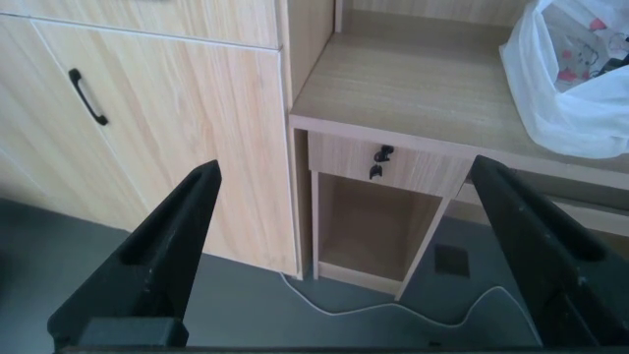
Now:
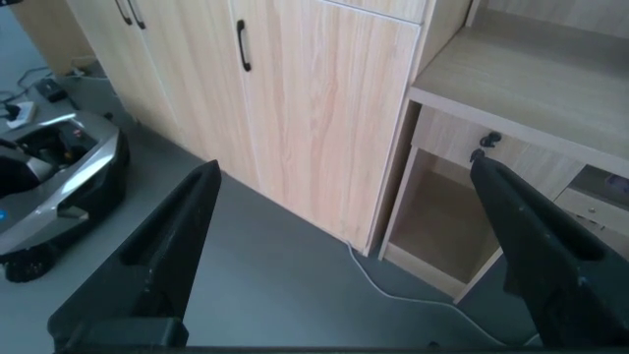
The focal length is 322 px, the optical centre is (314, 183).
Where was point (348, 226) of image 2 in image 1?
[273, 257]
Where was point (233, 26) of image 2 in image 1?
[66, 77]
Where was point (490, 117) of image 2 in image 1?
[377, 132]
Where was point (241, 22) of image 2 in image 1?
[74, 71]
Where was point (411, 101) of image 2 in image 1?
[295, 129]
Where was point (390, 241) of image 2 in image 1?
[320, 260]
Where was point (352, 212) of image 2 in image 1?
[272, 245]
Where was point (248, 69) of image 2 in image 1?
[104, 122]
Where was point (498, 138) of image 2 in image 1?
[391, 150]
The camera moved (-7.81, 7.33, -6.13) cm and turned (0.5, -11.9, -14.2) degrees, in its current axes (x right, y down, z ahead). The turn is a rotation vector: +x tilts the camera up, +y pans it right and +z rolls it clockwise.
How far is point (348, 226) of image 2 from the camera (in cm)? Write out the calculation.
Same point in image 1: (273, 257)
Lens distortion: small
Corrected for the turn = (273, 257) rotated by (-0.5, 11.9, 14.2) degrees = (322, 255)
Parallax in y = 255 - 226 = 29 px
Pixels from centre = 255 - 183 = 72 px
Depth = (focal length * move down - pixels from centre * move ahead) / parallax = (322 * 7.33 - 72 * (-6.13)) / 29 = (2360.26 - (-441.36)) / 29 = 2801.62 / 29 = 96.6 cm
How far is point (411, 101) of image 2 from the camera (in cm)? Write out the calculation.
Same point in image 1: (295, 129)
Lens distortion: small
Corrected for the turn = (295, 129) rotated by (-0.5, 11.9, 14.2) degrees = (375, 136)
Parallax in x = 375 - 411 = -36 px
Pixels from centre = 375 - 314 = 61 px
Depth = (focal length * move right - pixels from centre * move ahead) / parallax = (322 * (-7.81) - 61 * (-6.13)) / (-36) = (-2514.82 - (-373.93)) / (-36) = -2140.89 / (-36) = 59.5 cm
